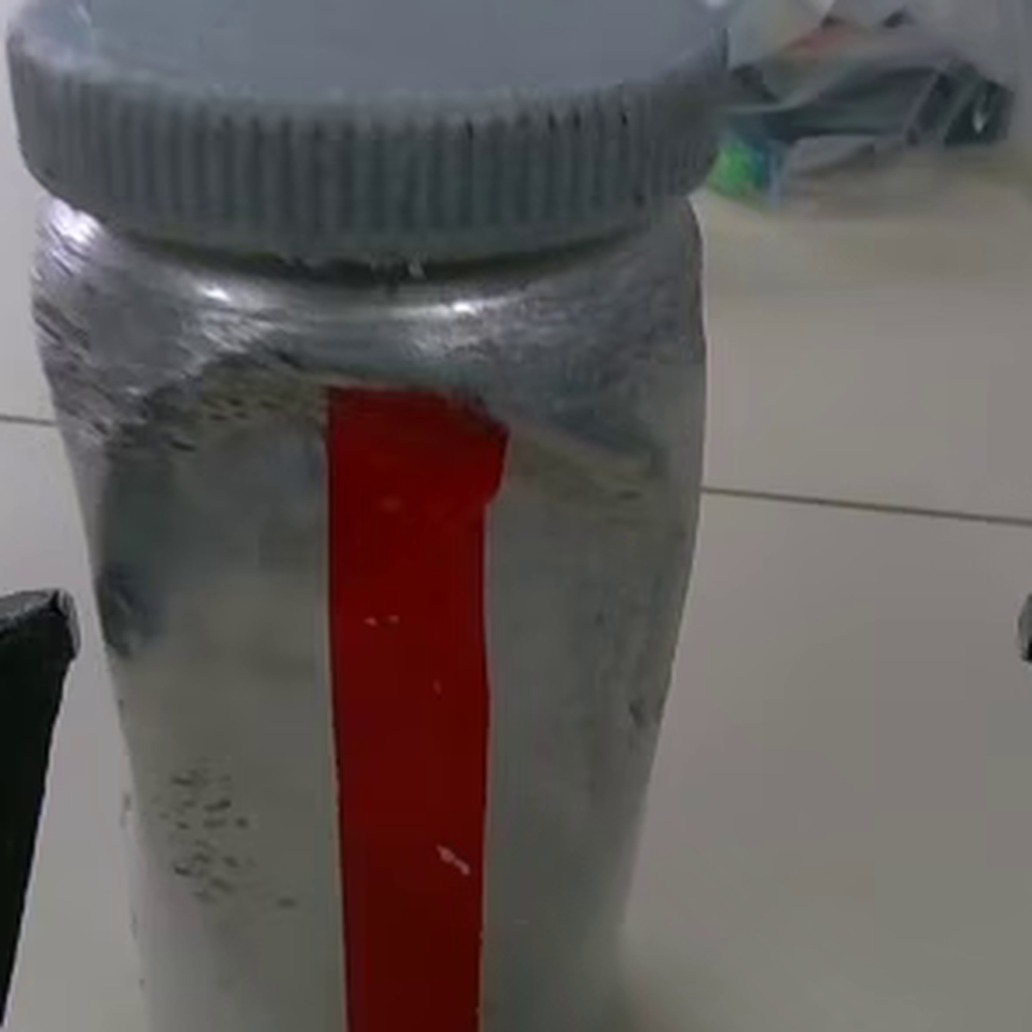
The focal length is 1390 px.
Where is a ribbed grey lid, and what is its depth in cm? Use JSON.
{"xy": [376, 103], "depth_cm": 7.7}
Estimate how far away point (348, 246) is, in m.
0.080
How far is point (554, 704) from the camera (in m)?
0.104
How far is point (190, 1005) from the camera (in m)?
0.129
